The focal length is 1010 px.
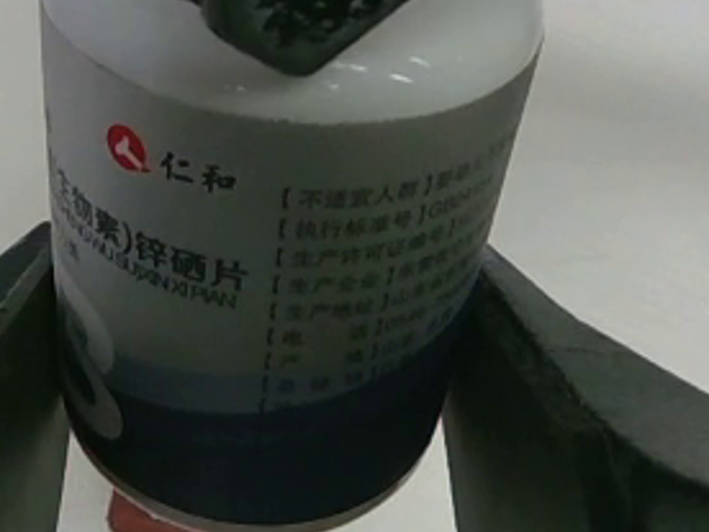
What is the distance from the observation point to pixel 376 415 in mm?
112

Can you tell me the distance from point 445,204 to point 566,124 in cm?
32.4

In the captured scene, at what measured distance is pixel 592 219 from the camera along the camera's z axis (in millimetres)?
404

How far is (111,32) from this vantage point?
8.3 cm

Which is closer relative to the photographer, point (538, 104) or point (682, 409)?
point (682, 409)

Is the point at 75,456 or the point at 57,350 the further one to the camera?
the point at 75,456

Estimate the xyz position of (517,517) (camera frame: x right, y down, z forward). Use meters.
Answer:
(0.015, 0.024, 0.103)

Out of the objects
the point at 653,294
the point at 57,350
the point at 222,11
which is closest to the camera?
the point at 222,11

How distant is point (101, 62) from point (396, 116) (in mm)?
26

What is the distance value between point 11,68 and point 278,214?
14.26 inches

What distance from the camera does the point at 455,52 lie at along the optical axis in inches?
3.36

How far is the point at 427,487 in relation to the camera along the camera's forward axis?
402 mm

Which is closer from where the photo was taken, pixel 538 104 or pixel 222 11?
pixel 222 11

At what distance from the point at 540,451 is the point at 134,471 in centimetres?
4.7

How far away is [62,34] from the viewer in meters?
0.087

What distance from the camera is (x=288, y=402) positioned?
10.5cm

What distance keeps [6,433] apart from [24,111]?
0.335 m

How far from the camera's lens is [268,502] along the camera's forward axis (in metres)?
0.114

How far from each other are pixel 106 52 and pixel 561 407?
0.161 ft

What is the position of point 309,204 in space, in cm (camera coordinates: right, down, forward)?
(-0.4, -0.5, 8.8)

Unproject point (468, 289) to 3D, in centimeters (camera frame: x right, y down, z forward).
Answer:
(1.3, 0.2, 11.6)

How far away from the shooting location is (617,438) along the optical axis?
8.1cm

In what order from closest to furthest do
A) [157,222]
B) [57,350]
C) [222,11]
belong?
[222,11] → [157,222] → [57,350]
